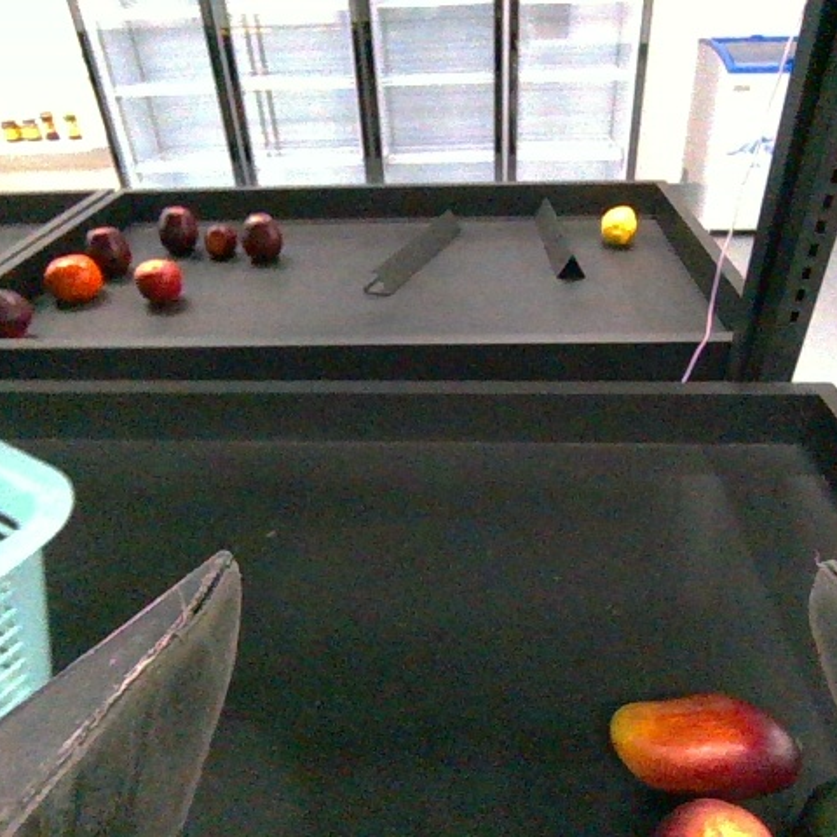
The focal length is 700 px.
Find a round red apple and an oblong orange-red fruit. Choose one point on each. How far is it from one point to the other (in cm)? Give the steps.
Round red apple: at (159, 279), depth ≈ 116.9 cm
Oblong orange-red fruit: at (705, 745), depth ≈ 45.7 cm
Offset in the image plane ≈ 82.0 cm
Depth offset = 116.9 - 45.7 = 71.2 cm
Total distance = √(offset in the image plane² + depth offset²) = √(82.0² + 71.2²) = 108.6 cm
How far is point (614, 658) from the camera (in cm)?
57.5
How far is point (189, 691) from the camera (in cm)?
8.4
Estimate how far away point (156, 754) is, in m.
0.077
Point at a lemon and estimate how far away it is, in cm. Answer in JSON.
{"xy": [619, 222], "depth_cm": 136.4}
